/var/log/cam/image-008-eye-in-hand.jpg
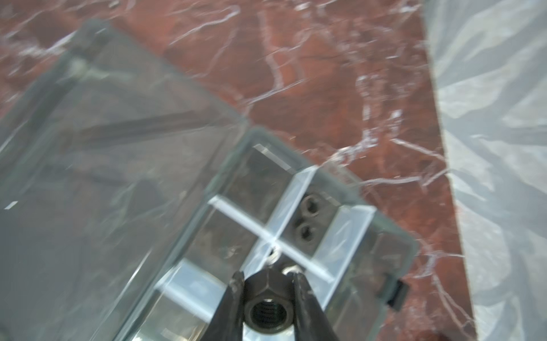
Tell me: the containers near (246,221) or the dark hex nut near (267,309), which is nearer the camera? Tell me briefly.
The dark hex nut, by the look of it.

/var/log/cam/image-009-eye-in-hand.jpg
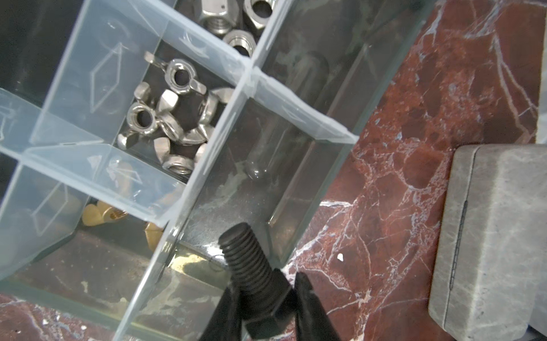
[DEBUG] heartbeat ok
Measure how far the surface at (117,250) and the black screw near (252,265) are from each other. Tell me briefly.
roughly 13.1 centimeters

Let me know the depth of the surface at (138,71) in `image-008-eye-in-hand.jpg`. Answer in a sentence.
It's 21.4 centimeters away.

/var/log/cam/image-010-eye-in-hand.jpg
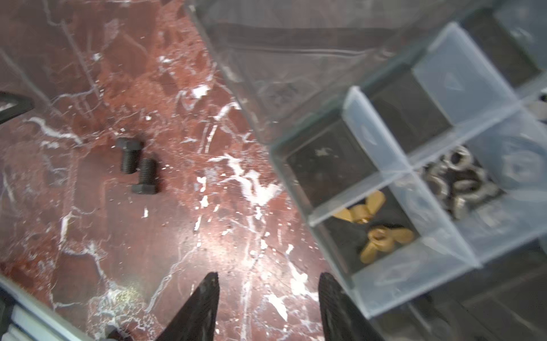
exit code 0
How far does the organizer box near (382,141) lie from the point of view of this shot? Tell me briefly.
Somewhere near 13.4 centimeters.

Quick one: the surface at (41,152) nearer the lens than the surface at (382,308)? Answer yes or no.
No.

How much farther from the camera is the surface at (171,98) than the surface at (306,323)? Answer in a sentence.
The gap is 4.3 centimeters.

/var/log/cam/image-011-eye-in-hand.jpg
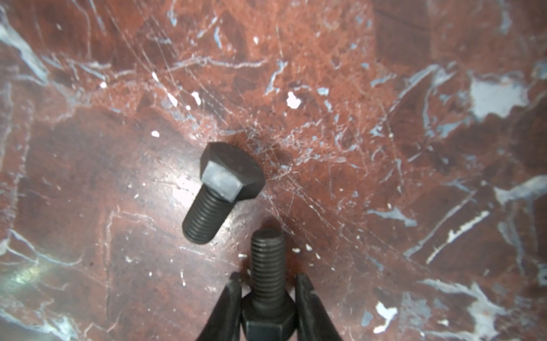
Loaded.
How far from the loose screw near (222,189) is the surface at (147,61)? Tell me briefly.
About 6.5 centimeters.

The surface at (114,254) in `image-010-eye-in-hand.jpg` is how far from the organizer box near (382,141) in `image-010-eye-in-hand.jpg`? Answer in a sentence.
It's about 32.9 centimeters.

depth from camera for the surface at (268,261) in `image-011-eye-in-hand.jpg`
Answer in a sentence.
The depth is 7.8 centimeters.

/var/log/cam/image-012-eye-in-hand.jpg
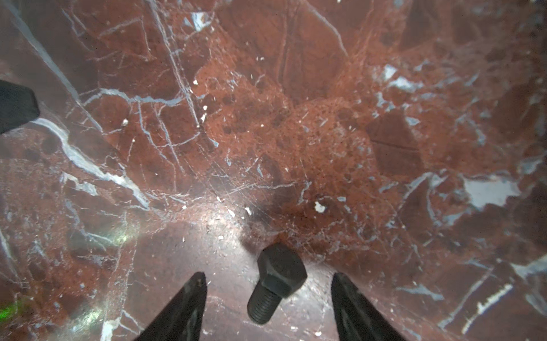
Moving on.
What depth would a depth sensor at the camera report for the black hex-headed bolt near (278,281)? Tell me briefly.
Around 9.3 centimeters.

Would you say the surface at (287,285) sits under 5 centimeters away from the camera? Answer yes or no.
No.

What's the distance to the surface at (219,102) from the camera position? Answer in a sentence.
It's 11.6 centimeters away.

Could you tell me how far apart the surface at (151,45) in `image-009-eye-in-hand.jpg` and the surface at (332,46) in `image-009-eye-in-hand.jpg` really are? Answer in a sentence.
I'd say 12.3 centimeters.

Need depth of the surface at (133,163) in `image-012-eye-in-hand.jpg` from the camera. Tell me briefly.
Roughly 13.4 centimeters.

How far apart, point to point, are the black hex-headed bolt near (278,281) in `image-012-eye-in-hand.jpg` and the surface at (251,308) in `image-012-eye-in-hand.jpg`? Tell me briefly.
Looks like 3.1 centimeters.

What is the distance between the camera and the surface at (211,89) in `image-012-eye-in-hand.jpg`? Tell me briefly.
Estimated at 11.7 centimeters.

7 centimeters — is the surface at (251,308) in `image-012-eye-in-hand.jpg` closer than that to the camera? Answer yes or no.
No.

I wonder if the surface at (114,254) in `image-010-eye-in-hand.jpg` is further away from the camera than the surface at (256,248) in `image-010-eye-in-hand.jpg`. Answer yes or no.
Yes.

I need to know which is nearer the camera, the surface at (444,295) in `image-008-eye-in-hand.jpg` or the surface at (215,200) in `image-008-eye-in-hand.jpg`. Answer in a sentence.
Pretty sure it's the surface at (215,200) in `image-008-eye-in-hand.jpg`.

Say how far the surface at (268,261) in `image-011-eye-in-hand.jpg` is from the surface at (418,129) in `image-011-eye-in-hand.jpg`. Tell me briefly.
roughly 8.0 centimeters

